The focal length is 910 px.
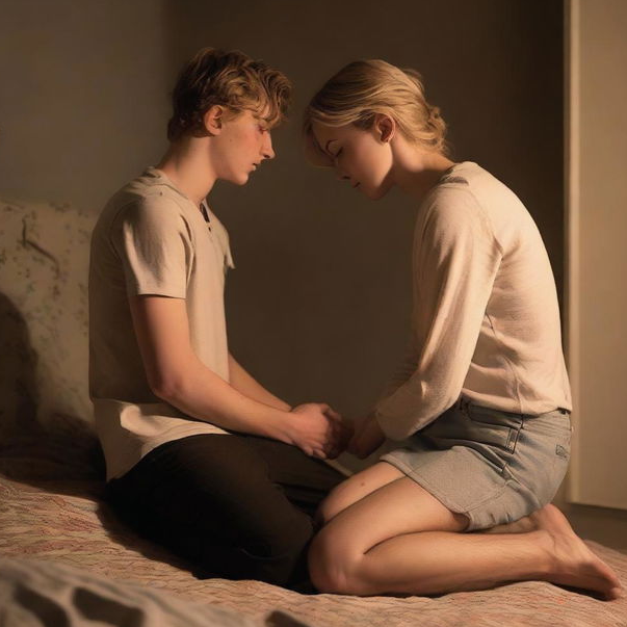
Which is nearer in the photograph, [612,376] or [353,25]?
[612,376]

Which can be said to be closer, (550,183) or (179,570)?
(179,570)

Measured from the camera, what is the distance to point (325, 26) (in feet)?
8.99

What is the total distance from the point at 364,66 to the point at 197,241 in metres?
0.44

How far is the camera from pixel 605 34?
2.03 meters

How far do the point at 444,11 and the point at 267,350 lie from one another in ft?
3.74

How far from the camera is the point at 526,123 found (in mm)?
2397

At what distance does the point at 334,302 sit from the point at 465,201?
1290mm

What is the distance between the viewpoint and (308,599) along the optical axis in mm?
1327

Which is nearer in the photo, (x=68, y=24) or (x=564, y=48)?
(x=564, y=48)

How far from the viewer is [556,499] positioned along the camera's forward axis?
92.4 inches

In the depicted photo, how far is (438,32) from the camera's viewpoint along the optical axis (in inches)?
99.7

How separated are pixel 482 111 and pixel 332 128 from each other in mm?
911

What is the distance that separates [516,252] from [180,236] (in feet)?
1.92

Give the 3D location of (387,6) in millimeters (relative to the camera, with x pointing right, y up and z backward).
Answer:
(212, 882, -2623)

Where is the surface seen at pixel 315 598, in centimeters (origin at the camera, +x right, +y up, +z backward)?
(0, -42, -134)

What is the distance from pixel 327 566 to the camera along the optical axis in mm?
1409

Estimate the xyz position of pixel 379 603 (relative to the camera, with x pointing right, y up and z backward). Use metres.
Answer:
(0.10, -0.43, -1.34)

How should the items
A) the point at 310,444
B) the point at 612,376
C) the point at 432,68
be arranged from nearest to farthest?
the point at 310,444 → the point at 612,376 → the point at 432,68

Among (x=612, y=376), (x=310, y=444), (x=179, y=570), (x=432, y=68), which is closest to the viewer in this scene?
(x=179, y=570)

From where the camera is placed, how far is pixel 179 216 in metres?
1.63

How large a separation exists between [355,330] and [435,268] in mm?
1245

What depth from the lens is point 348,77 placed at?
165 centimetres
